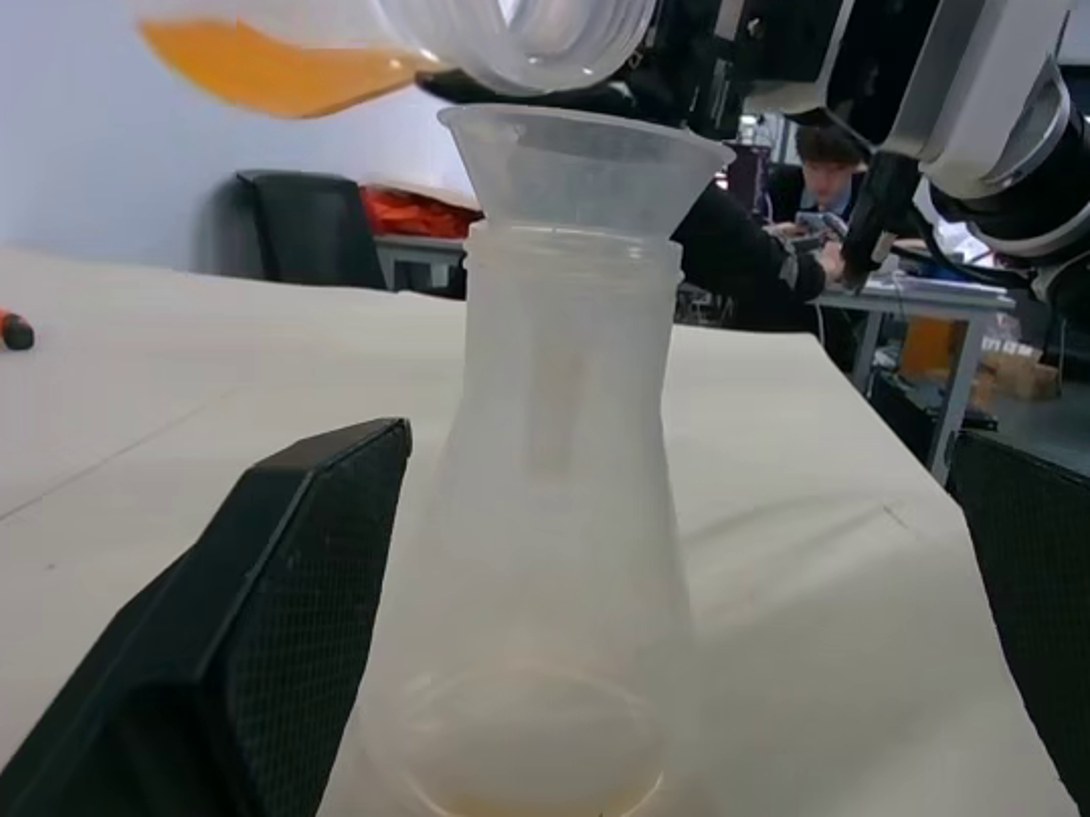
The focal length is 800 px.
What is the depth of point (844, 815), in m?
0.217
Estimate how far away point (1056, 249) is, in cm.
33.4
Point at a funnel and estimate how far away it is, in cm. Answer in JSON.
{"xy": [547, 166], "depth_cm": 13.1}
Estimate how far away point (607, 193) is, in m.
0.134
